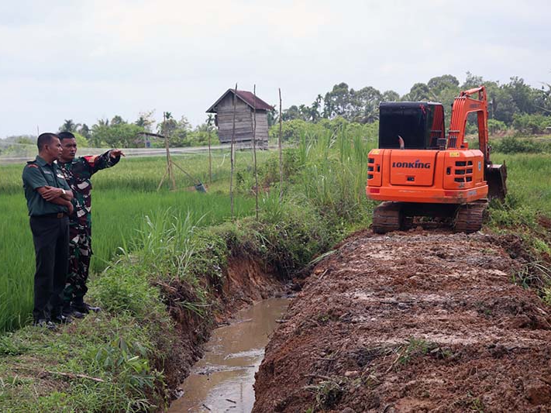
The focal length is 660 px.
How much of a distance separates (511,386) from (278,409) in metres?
1.83

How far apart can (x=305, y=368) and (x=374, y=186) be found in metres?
5.76

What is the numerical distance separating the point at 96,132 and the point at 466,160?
102 feet

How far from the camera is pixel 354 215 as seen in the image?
43.4 feet

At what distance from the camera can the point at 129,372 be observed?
5311 millimetres

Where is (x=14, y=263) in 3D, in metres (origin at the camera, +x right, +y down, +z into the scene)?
(-2.67, 0.58, 6.74)

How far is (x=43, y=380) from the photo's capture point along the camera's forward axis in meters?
4.67

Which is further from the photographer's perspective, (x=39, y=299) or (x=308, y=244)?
(x=308, y=244)

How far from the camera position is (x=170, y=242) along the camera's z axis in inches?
323

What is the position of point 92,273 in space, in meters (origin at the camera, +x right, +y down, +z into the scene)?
(-2.09, 0.77, 7.51)

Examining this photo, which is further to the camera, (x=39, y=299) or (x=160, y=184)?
(x=160, y=184)

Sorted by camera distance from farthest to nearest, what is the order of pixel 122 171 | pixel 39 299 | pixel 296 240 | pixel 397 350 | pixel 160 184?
pixel 122 171, pixel 160 184, pixel 296 240, pixel 39 299, pixel 397 350

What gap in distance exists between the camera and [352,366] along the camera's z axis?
15.7 feet

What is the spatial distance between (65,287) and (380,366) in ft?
10.2

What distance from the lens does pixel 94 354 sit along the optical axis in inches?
207

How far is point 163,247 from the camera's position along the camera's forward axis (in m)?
7.75

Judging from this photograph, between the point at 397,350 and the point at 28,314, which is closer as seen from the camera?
the point at 397,350

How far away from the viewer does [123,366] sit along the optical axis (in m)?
5.24

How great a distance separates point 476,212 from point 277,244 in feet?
10.7

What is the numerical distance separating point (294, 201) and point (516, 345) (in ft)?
28.1

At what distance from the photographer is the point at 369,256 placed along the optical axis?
8694 millimetres

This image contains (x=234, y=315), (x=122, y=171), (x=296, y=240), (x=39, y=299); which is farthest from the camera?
(x=122, y=171)

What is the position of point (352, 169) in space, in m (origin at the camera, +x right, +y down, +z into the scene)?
(1.59, -0.77, 13.62)
